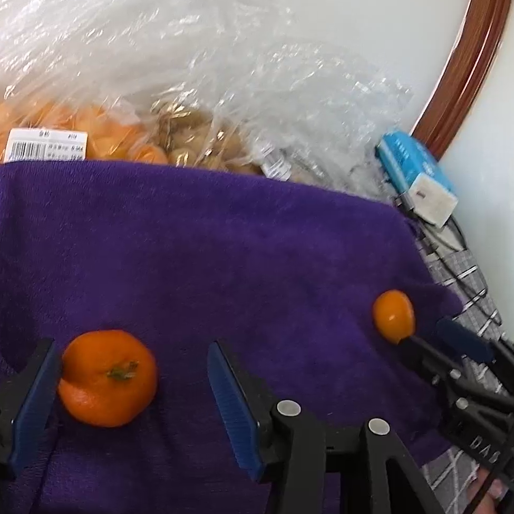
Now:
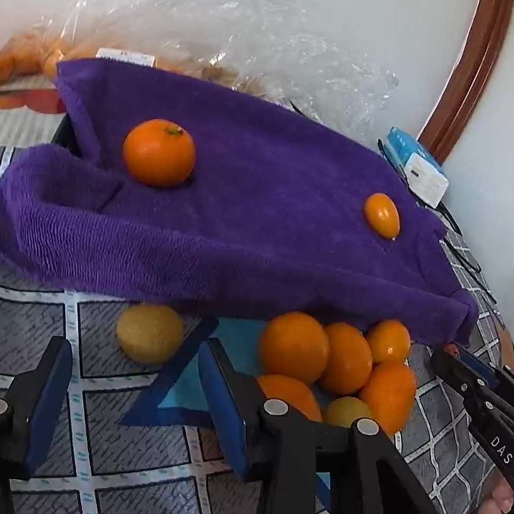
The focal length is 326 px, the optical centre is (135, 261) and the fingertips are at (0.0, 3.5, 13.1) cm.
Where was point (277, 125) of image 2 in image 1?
[267, 208]
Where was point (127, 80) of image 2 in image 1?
[51, 195]
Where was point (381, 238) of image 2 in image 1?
[391, 347]
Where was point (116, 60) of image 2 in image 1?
[33, 157]
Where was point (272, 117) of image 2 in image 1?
[261, 198]
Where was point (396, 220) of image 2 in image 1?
[409, 317]
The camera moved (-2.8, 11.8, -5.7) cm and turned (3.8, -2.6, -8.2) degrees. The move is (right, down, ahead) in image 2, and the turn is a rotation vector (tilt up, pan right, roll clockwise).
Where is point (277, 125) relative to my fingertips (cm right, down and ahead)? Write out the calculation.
Same point in image 1: (267, 208)
Lens distortion: too large to triangulate
Depth ≈ 26.6 cm
Right of the camera ≈ 13.3 cm
Down from the camera ≈ -12.8 cm
From the fingertips = (right, down, depth) − fingertips = (13.3, -12.8, 26.6) − (0.0, 3.5, 13.1) = (13.3, -16.3, 13.5) cm
Between the fingers? no
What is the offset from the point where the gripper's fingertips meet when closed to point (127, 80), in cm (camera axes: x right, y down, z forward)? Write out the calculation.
Same point in image 1: (51, 195)
Lens distortion: too large to triangulate
Depth ≈ 24.0 cm
Right of the camera ≈ -0.6 cm
Down from the camera ≈ -15.1 cm
From the fingertips = (right, down, depth) − fingertips = (-0.6, -15.1, 24.0) − (0.0, 3.5, 13.1) = (-0.6, -18.6, 10.9) cm
Between the fingers? no
